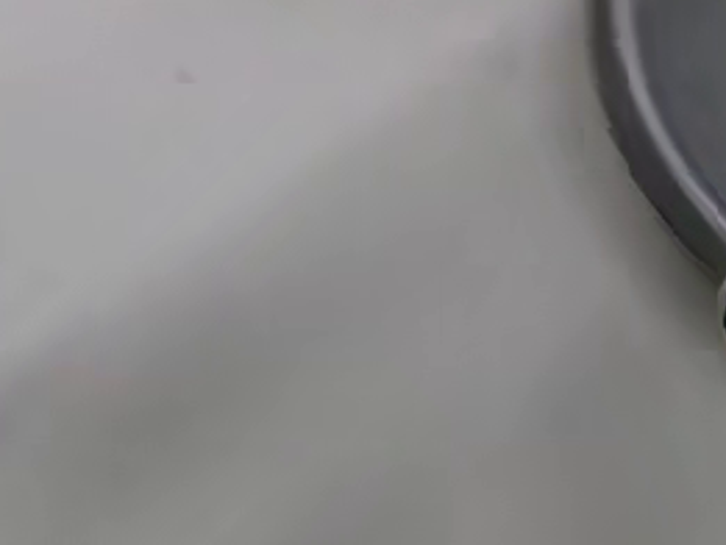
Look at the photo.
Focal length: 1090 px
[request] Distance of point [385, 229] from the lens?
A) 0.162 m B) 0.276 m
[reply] A
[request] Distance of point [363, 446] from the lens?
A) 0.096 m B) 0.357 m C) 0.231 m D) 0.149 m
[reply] D
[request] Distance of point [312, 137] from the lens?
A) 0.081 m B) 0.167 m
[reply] B
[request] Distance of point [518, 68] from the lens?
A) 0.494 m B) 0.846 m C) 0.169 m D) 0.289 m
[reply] C
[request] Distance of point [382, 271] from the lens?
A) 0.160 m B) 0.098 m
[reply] A
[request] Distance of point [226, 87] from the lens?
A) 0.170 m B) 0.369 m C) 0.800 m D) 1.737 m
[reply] A
